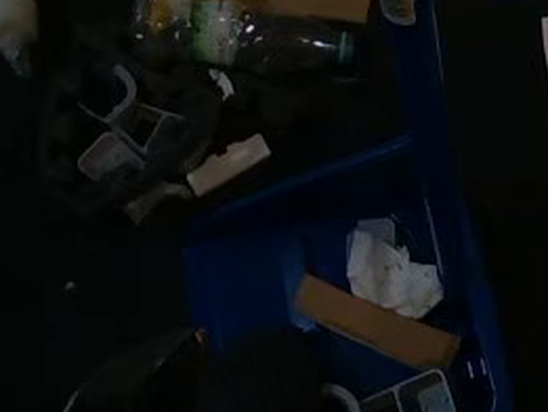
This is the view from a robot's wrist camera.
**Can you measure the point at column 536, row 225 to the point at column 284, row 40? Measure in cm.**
My estimate is 28.0 centimetres.

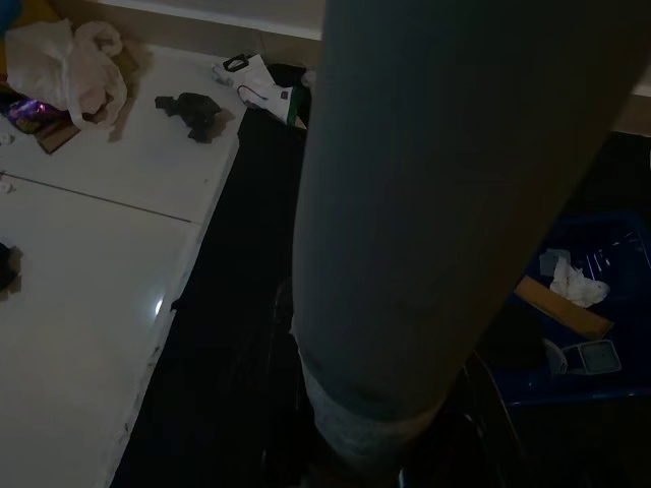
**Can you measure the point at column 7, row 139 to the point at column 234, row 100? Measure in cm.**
My estimate is 47.5 centimetres.

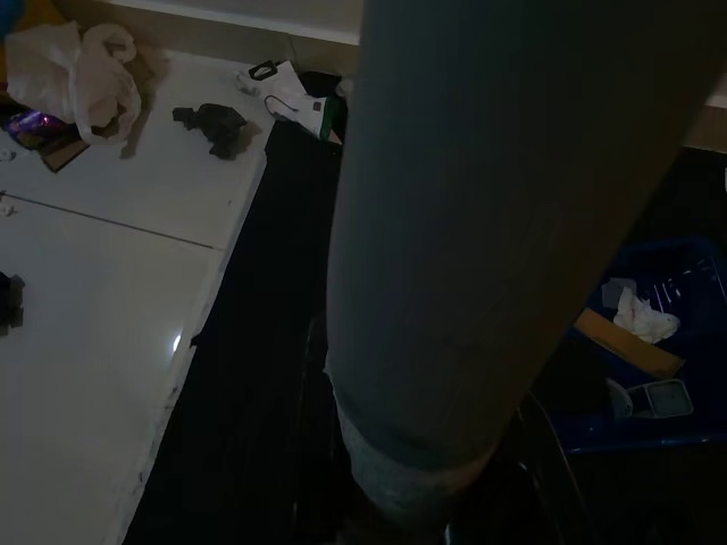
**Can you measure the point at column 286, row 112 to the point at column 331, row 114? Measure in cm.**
My estimate is 8.7 centimetres.

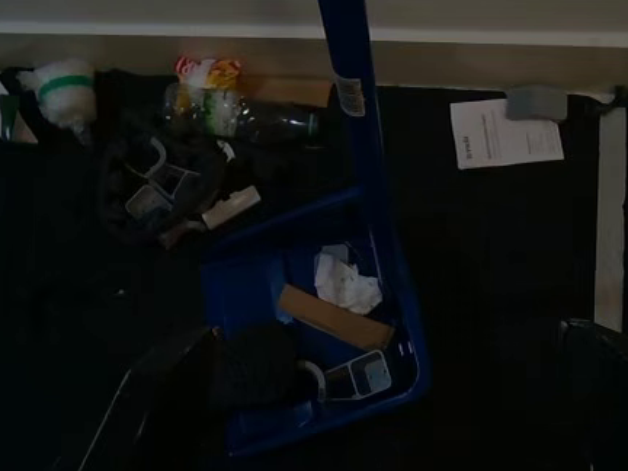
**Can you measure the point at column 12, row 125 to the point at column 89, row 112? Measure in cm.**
My estimate is 10.8 centimetres.

